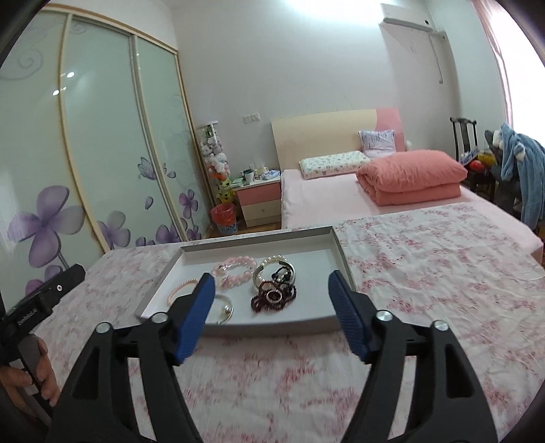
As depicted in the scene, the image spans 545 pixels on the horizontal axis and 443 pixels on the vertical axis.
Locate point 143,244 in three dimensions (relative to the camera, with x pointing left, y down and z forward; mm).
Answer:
(876, 157, 1231)

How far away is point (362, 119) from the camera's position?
1.916 meters

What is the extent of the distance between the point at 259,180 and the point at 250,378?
2001 mm

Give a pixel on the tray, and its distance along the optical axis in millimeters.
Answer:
[259, 240], 408 millimeters

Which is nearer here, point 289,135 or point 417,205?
point 417,205

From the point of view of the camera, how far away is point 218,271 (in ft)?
1.215

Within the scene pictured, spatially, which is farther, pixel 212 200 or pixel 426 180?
pixel 212 200

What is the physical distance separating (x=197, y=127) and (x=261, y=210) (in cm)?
112.4

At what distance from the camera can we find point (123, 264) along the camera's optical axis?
47.9 centimetres

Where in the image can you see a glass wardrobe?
[85, 153]

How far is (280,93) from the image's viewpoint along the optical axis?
1.937 meters

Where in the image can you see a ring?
(273, 295)

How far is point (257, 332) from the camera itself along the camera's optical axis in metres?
0.226

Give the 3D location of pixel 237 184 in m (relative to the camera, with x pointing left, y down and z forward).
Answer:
(0.338, -0.363, 2.038)

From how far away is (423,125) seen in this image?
188.8cm

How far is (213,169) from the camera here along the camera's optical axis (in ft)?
7.021

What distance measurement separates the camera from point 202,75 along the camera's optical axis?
73.11 inches

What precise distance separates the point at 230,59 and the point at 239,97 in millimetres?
498

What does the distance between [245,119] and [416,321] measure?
229.6 centimetres

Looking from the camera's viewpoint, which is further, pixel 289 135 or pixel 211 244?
pixel 289 135
